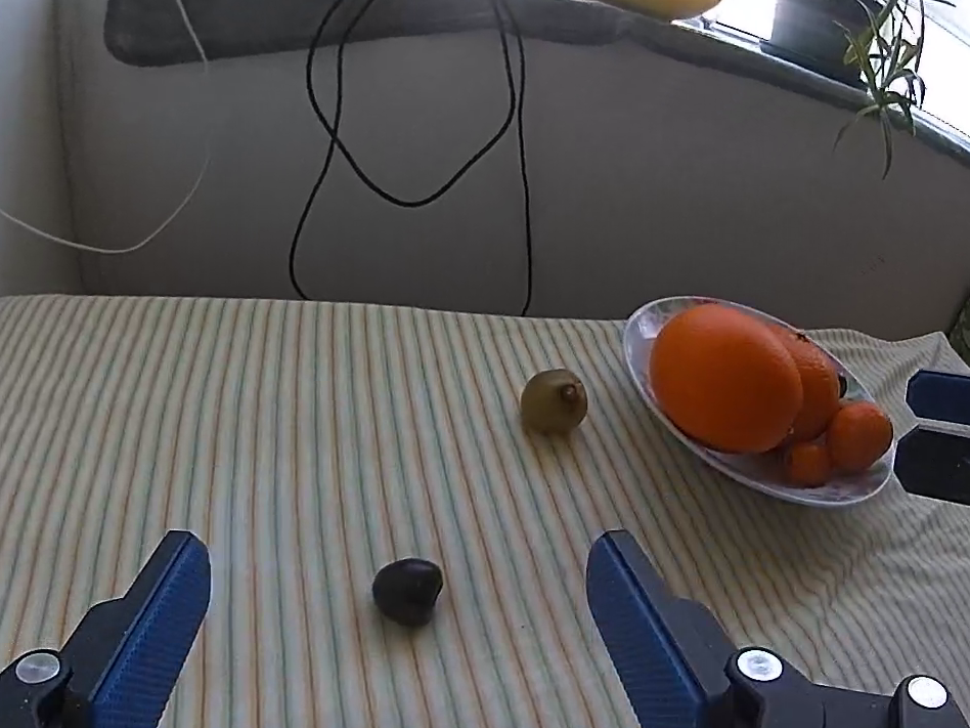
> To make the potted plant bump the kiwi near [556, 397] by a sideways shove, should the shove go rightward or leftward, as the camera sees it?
leftward
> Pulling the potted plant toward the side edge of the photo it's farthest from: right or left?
left
